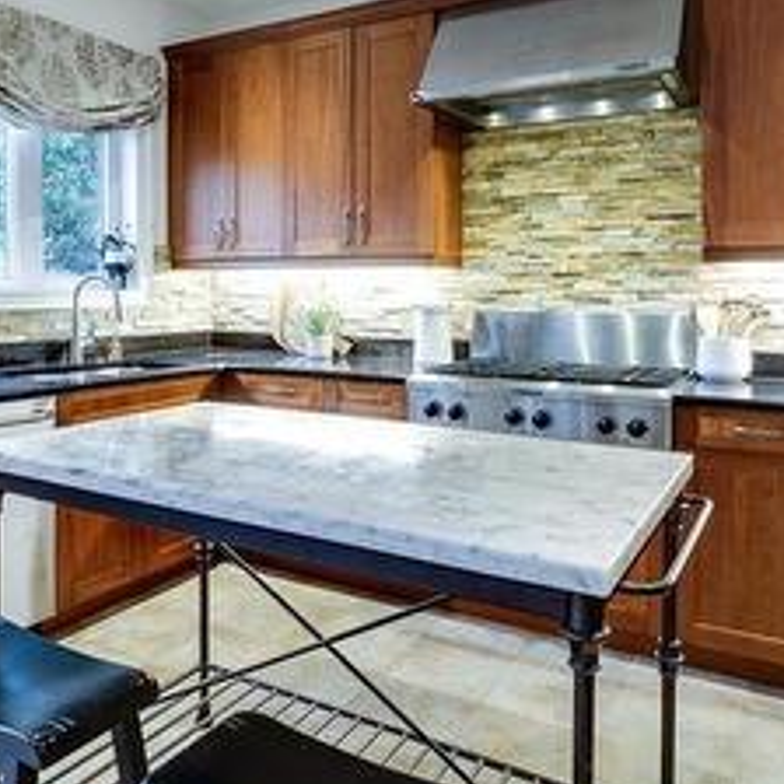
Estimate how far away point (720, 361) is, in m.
2.85
